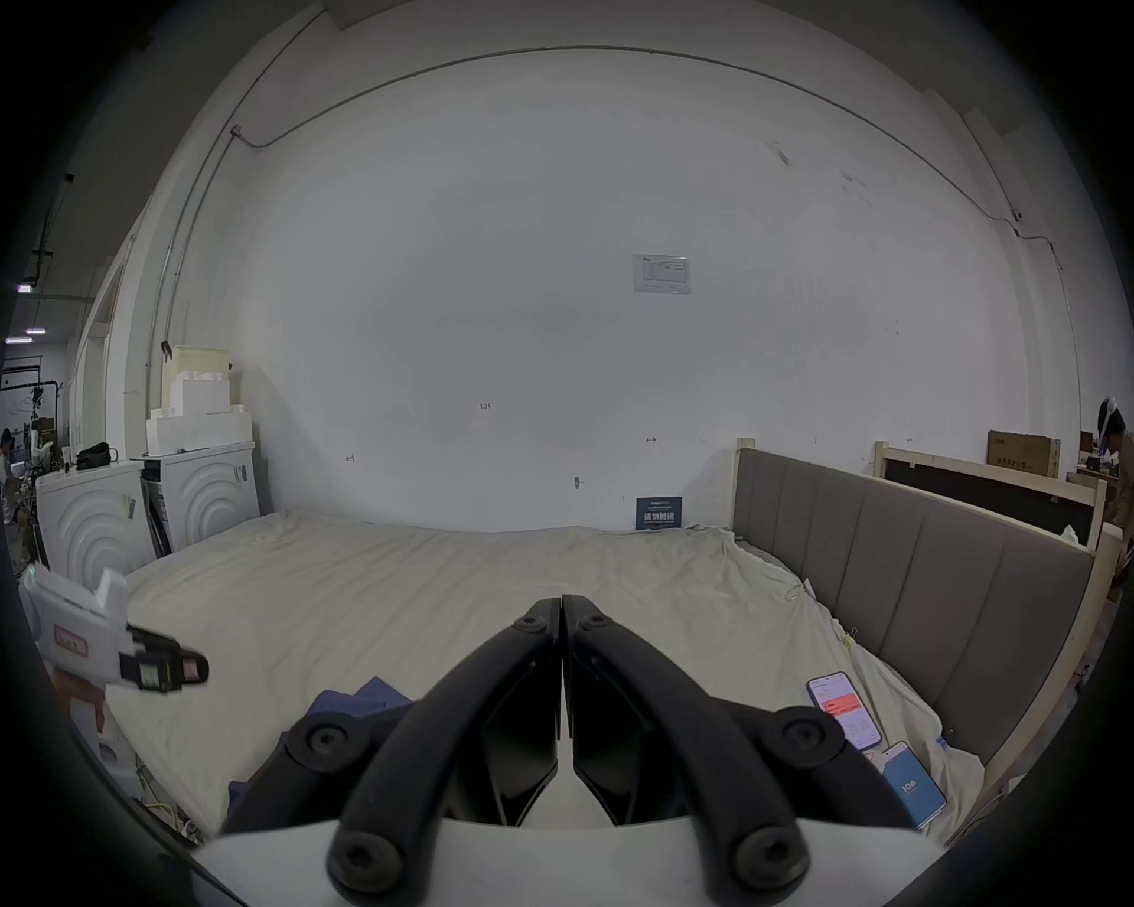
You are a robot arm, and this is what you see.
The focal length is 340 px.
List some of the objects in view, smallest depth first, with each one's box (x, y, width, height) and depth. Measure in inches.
1. dark blue cloth: [227, 677, 183, 138]; 14.7 in
2. white paper sign: [632, 254, 60, 41]; 44.4 in
3. dark blue box: [636, 496, 46, 34]; 48.3 in

